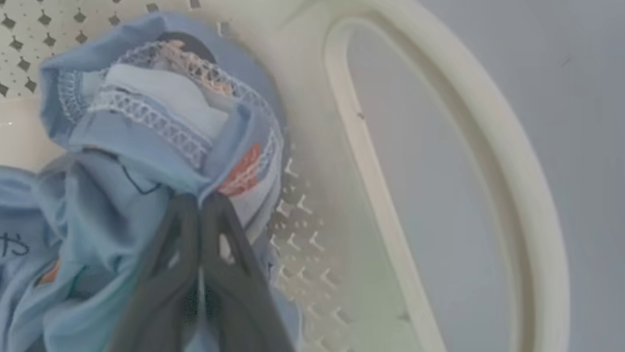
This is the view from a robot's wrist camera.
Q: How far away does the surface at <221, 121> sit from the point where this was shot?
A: Its depth is about 4 in.
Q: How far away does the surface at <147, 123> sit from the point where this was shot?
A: Its depth is about 4 in.
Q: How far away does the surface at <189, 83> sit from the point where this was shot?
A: Its depth is about 4 in.
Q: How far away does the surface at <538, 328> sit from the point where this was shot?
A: Its depth is about 4 in.
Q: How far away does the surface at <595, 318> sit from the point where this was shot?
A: Its depth is about 13 in.
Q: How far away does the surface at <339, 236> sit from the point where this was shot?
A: Its depth is about 5 in.
